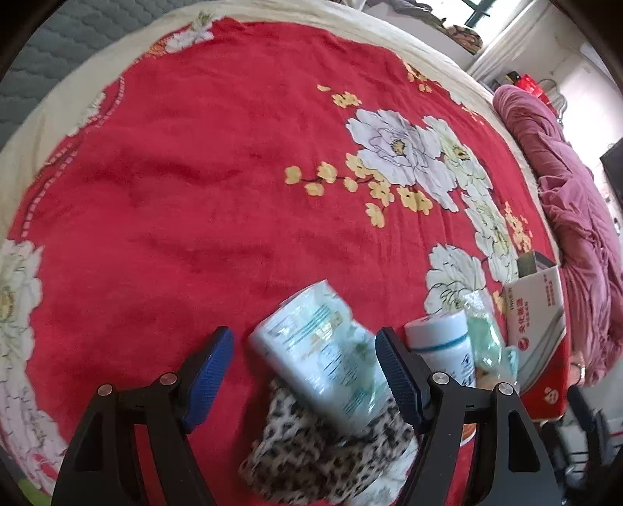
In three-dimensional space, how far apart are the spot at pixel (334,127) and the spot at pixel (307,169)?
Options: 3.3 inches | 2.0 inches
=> 3.3 inches
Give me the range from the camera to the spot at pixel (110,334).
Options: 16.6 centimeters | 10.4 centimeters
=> 10.4 centimeters
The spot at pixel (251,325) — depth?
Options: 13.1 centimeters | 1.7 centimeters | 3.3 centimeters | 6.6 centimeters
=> 13.1 centimeters
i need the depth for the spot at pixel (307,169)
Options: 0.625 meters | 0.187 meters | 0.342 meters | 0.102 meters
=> 0.187 meters
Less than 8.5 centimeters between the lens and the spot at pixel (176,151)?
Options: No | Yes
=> No
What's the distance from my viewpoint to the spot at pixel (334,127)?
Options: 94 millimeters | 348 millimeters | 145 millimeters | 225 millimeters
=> 225 millimeters
